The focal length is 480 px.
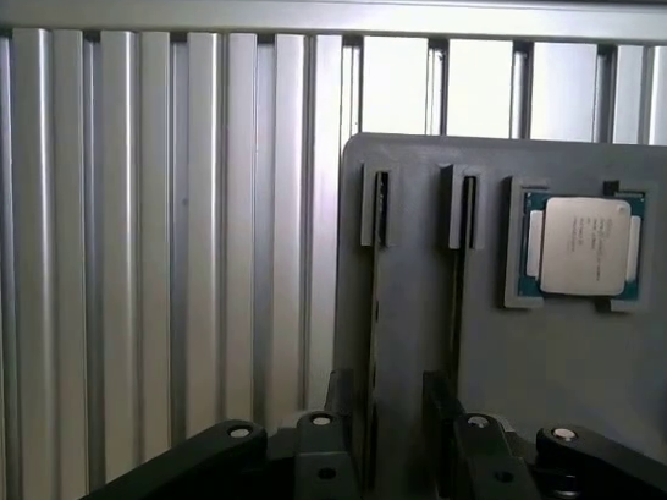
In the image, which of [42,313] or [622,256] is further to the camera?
[42,313]

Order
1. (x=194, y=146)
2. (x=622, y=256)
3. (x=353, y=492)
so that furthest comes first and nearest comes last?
(x=194, y=146) > (x=622, y=256) > (x=353, y=492)

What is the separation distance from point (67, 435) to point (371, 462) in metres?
0.147

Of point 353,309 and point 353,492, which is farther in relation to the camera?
point 353,309

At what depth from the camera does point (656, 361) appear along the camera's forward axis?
0.717 feet

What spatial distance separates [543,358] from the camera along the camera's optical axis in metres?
0.220

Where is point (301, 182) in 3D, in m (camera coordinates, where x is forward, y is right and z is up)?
(0.225, -0.015, 0.031)

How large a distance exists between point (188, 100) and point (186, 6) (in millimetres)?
43

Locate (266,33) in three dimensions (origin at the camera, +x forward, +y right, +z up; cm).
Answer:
(22.3, -3.1, 10.0)

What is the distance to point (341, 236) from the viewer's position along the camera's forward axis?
0.732ft

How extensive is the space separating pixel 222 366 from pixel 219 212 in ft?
0.241

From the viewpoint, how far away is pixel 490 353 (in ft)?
0.722

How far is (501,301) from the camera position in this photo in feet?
0.716

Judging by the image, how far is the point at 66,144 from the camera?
227 millimetres

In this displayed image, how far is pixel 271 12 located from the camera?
0.221m

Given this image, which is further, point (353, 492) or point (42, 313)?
point (42, 313)

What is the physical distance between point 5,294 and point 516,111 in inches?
10.15

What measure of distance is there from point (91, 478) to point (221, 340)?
0.094 metres

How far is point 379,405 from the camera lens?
0.732ft

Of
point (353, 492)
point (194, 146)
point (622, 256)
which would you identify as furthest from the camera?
point (194, 146)

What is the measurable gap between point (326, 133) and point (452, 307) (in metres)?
0.099

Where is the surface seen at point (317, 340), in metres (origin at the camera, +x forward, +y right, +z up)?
(0.228, -0.008, -0.043)

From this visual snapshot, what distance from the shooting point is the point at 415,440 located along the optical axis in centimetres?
22.4
